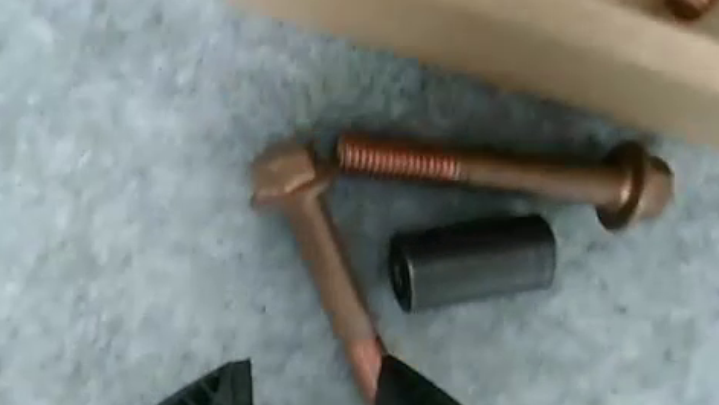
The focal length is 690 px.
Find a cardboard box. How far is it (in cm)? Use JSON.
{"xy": [495, 28], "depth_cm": 9.8}
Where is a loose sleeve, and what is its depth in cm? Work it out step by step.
Position in the image: (472, 262)
Opposite edges: (390, 275), (557, 246)
Size in pixels = sqrt((557 - 390)^2 + (275 - 246)^2) = 169 px
Actual size: about 3.7 cm
Distance = focal length * actual size / size in pixels = 690 * 3.7 / 169 = 15.1 cm
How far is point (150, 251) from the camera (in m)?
0.16
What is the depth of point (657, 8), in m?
0.16
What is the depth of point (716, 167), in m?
0.17
